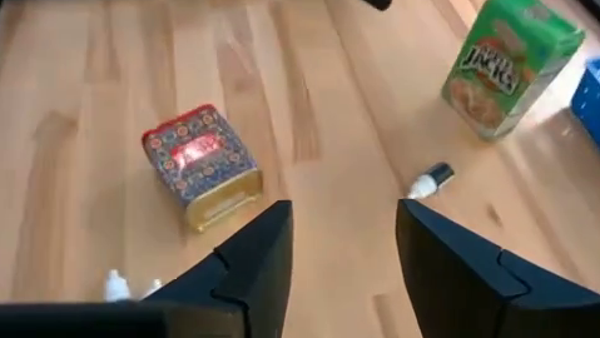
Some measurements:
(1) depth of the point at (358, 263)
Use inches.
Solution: 12.8 inches
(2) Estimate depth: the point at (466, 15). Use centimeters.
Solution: 50.2 centimeters
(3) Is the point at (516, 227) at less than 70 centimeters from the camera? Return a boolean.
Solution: True
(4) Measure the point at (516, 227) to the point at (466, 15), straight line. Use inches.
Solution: 11.5 inches
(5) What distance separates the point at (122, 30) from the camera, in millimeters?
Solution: 452 millimeters
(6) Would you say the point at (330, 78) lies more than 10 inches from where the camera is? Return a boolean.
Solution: True
